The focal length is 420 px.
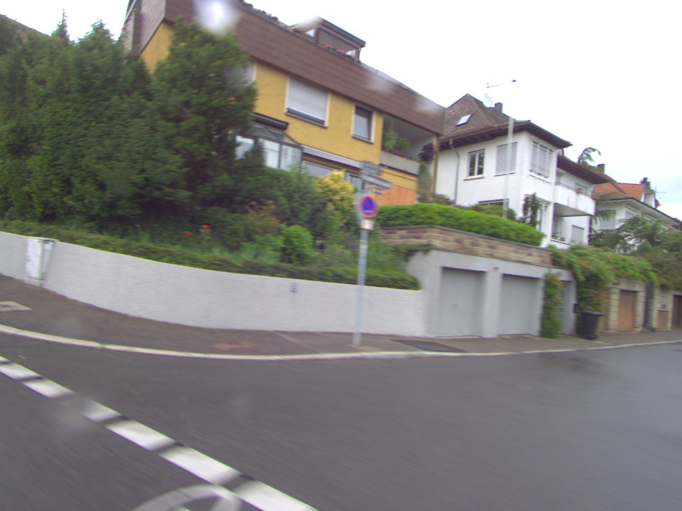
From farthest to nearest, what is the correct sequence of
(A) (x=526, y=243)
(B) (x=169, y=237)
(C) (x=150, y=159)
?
(A) (x=526, y=243)
(B) (x=169, y=237)
(C) (x=150, y=159)

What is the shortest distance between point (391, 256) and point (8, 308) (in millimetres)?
8890

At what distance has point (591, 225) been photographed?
3801 cm

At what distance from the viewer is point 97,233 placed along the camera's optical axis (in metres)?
9.93

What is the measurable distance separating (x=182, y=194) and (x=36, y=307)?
3.26 m

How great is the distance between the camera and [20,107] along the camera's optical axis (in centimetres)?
994

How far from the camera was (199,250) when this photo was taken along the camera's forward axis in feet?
29.5

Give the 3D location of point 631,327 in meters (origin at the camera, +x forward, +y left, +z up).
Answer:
(22.11, -14.85, -3.55)

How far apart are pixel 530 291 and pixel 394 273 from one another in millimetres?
7047

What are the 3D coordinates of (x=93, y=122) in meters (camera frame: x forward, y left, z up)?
(8.57, 5.13, 2.65)

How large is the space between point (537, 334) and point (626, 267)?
8142 mm

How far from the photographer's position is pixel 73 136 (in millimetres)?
8816

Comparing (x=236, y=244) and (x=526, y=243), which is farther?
(x=526, y=243)

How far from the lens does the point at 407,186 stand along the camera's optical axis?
20.2 m

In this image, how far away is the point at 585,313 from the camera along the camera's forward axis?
16664 mm

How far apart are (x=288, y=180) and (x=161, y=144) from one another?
4134 millimetres

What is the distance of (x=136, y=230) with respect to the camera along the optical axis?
963cm

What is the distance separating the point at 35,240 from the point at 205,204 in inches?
143

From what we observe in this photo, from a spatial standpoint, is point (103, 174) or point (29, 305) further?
point (103, 174)

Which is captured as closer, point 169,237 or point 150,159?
point 150,159

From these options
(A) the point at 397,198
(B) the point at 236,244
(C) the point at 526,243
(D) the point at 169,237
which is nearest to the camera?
(D) the point at 169,237

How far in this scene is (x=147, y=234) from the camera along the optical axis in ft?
27.6

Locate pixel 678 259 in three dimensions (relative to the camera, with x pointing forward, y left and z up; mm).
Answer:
(27162, -21046, -287)
